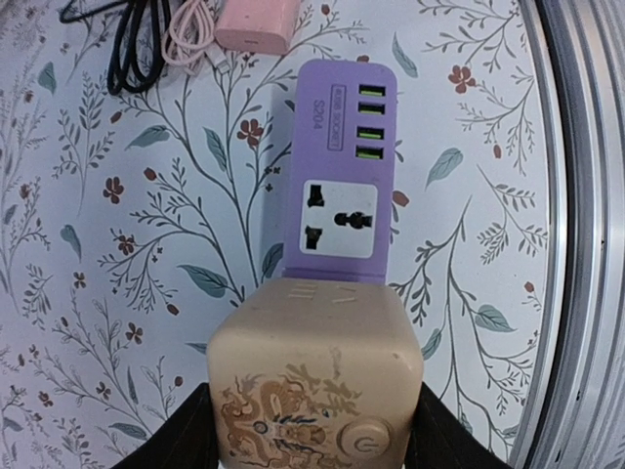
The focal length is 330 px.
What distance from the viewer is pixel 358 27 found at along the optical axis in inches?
6.95

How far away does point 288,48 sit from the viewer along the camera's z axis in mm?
175

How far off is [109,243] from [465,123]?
232mm

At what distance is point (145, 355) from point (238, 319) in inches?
5.95

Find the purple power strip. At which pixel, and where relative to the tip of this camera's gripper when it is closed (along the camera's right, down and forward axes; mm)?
[340,166], offset (14, -81, 58)

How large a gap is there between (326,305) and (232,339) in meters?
0.031

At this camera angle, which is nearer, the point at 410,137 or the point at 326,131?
the point at 326,131

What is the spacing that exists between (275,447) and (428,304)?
0.132 meters

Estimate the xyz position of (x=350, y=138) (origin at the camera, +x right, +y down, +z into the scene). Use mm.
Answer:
(19, -42, 150)

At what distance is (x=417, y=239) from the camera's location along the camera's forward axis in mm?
180

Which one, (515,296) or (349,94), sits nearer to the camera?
(349,94)

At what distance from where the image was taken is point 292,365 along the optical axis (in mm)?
74

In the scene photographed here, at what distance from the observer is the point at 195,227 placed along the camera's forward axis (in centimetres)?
18.5

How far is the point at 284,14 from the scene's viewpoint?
6.09 inches

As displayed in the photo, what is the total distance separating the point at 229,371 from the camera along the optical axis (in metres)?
0.076

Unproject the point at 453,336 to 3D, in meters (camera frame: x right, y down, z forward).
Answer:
(0.087, 0.065, 0.181)

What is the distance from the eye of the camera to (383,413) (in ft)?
0.235
